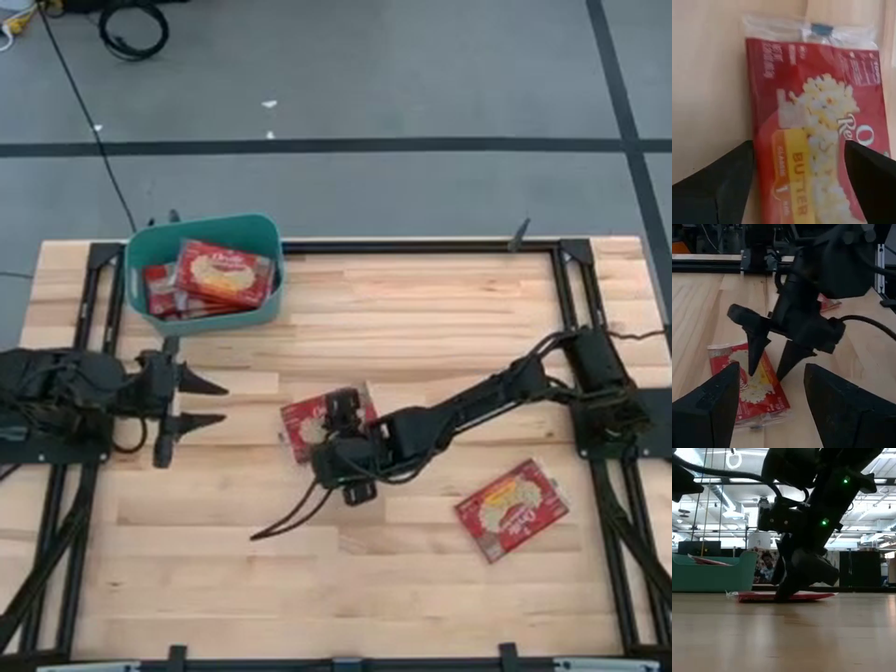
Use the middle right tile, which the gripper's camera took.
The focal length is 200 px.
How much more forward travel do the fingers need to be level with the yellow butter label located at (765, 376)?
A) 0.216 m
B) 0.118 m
A)
